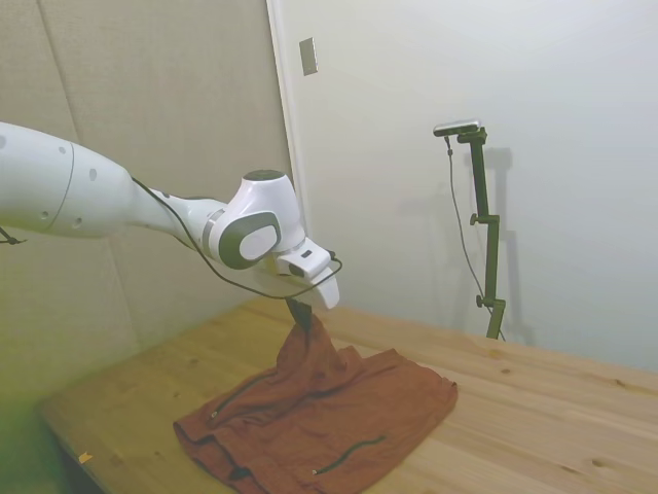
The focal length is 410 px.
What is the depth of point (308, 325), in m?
0.841
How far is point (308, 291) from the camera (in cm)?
73.9
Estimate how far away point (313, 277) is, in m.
0.703
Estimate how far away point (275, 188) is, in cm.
65.0
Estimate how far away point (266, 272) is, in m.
0.802
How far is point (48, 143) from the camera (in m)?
0.429
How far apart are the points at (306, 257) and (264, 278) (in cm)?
14.8
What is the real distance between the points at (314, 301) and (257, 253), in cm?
16.2
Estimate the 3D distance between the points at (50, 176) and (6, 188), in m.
0.039
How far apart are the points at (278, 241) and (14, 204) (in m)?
0.348
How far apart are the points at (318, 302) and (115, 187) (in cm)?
38.9
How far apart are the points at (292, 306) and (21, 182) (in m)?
0.509
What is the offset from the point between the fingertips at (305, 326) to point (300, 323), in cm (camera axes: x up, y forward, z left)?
0.9, -1.5, 1.0
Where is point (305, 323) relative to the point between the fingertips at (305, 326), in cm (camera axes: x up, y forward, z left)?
1.1, -2.2, -0.1
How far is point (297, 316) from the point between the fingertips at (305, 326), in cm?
3.8
